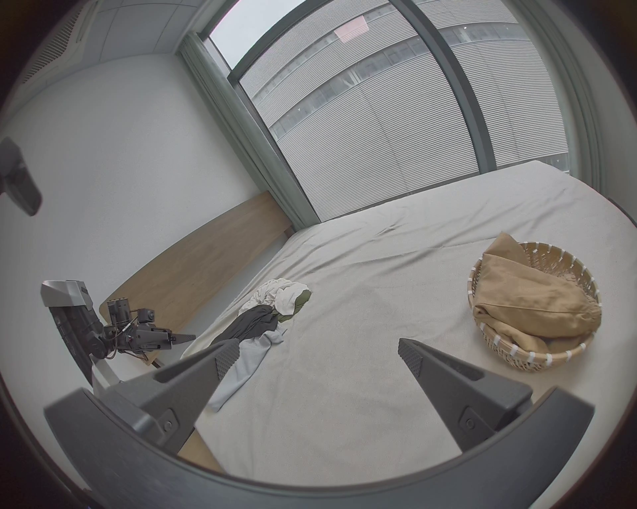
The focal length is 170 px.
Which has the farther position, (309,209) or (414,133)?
(309,209)

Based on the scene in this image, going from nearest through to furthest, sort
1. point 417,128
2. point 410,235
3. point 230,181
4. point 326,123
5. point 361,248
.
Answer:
point 410,235 < point 361,248 < point 417,128 < point 326,123 < point 230,181

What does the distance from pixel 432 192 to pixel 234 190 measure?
1.427 meters

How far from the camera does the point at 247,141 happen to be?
1192mm

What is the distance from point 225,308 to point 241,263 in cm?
31.6

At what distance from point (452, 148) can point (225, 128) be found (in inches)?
70.04

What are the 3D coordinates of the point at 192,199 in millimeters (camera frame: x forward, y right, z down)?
(987, -860, -375)

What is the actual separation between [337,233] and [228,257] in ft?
2.413

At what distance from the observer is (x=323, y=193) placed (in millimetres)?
1405

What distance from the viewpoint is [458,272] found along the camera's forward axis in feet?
1.200

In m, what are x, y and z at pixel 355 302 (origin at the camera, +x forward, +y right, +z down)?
(0.494, 0.113, 0.141)

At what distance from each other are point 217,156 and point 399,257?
5.009ft

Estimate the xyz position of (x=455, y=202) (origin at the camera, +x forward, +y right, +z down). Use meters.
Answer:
(0.633, 0.624, -0.235)

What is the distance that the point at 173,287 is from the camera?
0.767 meters

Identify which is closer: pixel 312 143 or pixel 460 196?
pixel 460 196

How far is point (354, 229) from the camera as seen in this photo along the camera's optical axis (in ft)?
3.169

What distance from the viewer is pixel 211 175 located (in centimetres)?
112.8

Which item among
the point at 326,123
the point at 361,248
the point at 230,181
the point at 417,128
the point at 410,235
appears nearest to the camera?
the point at 410,235

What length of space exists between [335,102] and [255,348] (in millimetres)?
1482

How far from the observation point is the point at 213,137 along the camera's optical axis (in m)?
1.166

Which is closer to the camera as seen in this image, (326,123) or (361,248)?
(361,248)

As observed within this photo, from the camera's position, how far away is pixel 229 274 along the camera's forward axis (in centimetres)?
104.2

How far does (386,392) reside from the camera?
248mm
